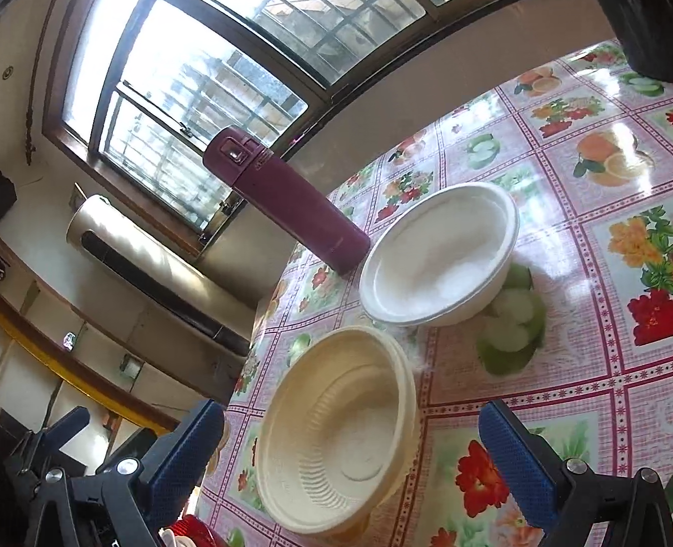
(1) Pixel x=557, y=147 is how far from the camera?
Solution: Pixel x=557, y=147 is at a depth of 223 mm.
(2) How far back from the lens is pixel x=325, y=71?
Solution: The camera is separated from pixel x=325, y=71 by 1156 mm.
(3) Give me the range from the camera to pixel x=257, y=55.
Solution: In this image, the depth of pixel x=257, y=55 is roughly 1072 mm.
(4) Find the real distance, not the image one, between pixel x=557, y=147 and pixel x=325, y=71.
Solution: The straight-line distance between pixel x=557, y=147 and pixel x=325, y=71 is 1239 mm.
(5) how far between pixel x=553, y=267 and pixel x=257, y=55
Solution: The estimated distance from pixel x=257, y=55 to pixel x=553, y=267 is 1409 mm.
